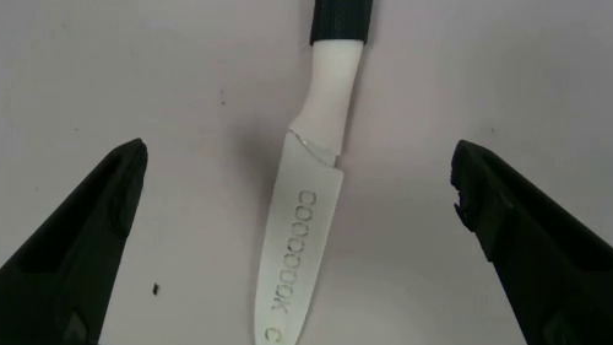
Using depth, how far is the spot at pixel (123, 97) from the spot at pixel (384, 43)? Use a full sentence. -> The real-world distance between the spot at pixel (123, 97) and the spot at pixel (384, 43) is approximately 11 cm.
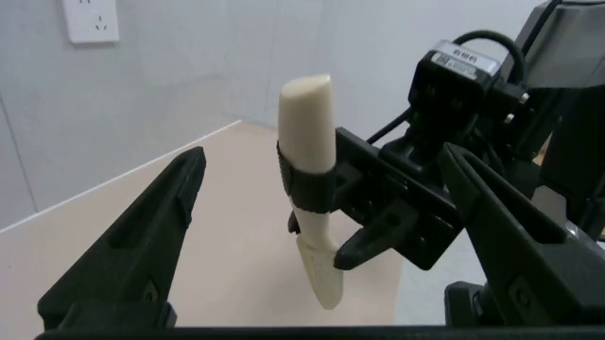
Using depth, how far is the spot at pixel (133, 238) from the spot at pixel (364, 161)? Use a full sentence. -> The real-world distance between the spot at pixel (133, 238) and the spot at pixel (364, 161) is approximately 17 cm.
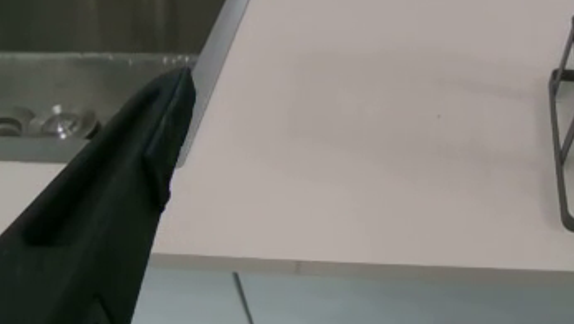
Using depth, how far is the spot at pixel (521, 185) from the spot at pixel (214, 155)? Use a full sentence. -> The real-world distance between the spot at pixel (521, 185) and the spot at pixel (214, 155) is approximately 21 cm.
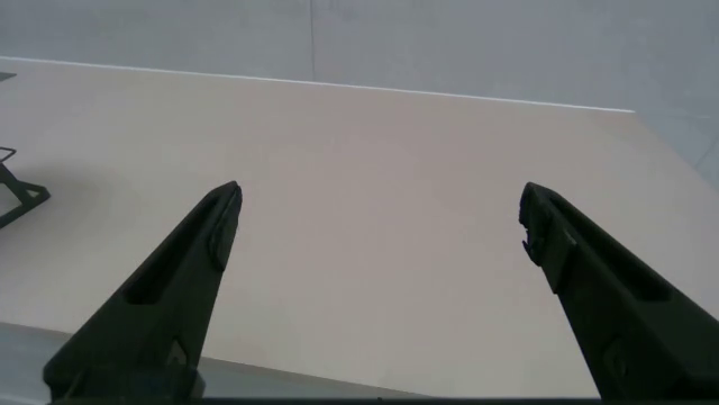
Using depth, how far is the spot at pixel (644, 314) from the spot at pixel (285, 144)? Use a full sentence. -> The real-world distance between the spot at pixel (644, 314) and the spot at pixel (285, 144) is approximately 46 cm.
